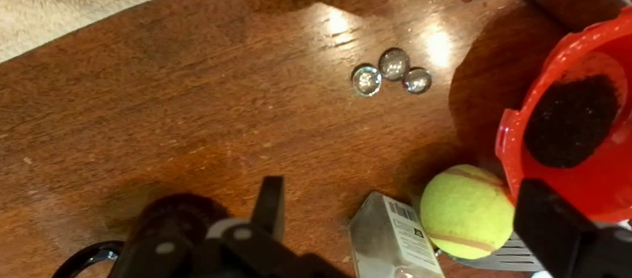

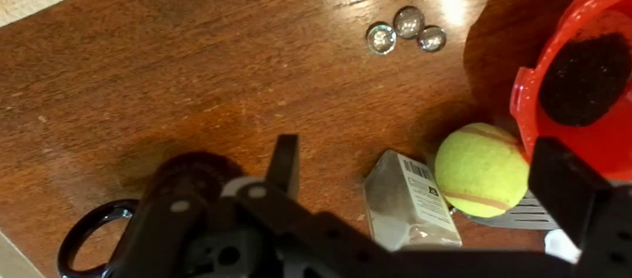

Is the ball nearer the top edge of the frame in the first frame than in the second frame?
no

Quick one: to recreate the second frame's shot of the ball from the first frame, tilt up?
no

